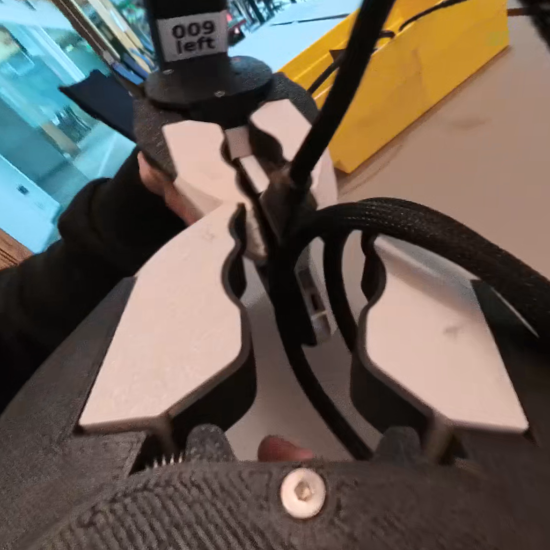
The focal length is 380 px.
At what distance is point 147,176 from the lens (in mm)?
239

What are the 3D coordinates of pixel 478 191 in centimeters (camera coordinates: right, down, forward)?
(17.4, -7.3, 30.3)

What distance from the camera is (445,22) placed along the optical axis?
363mm

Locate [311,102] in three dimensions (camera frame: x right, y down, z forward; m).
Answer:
(0.021, -0.096, 0.196)

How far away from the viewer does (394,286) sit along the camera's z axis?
3.51 inches

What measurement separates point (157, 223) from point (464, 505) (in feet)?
0.919

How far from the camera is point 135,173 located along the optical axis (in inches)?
10.79

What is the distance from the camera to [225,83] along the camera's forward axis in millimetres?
202

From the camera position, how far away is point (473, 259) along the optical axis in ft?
0.254

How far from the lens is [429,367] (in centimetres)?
7.2

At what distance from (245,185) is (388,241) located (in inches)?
3.87

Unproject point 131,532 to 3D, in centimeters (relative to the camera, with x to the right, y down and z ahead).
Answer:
(-1.7, 3.1, 5.2)

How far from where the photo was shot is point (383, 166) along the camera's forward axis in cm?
40.2

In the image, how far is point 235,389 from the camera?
0.074 m
